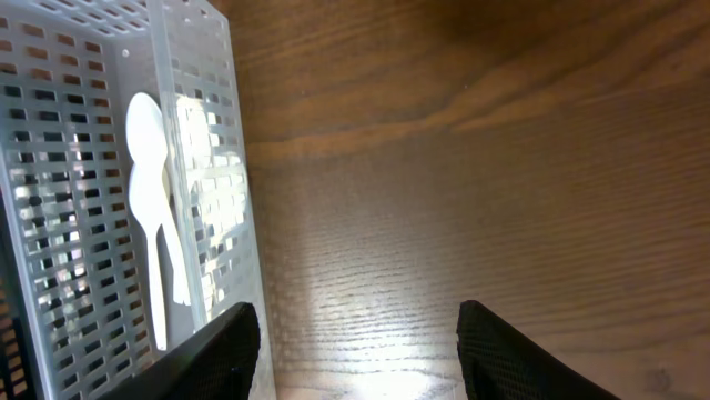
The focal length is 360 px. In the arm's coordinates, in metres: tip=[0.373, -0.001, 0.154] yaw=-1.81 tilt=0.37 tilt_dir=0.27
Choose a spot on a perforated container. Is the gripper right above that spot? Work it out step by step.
Perforated container: at (92, 51)
Going straight down, the gripper lands at: (396, 223)
Offset right in the image: about -0.237 m
Offset up in the image: about 0.127 m
Image right, in the arm's axes = (cos(yaw), sin(yaw)) = (cos(-1.81), sin(-1.81)) = (-0.237, -0.972)
Image up, in the arm's axes = (-sin(yaw), cos(yaw)) = (0.972, -0.237)
Move = offset right * image right + offset up * image up = -0.237 * (-0.237, -0.972) + 0.127 * (0.972, -0.237) = (0.180, 0.200) m
New position = tip + move = (0.373, -0.001) + (0.180, 0.200) = (0.553, 0.199) m
Distance to move = sqrt(0.180^2 + 0.200^2) = 0.269 m
Lined up (within 0.02 m)? 0.269 >= 0.02, so no
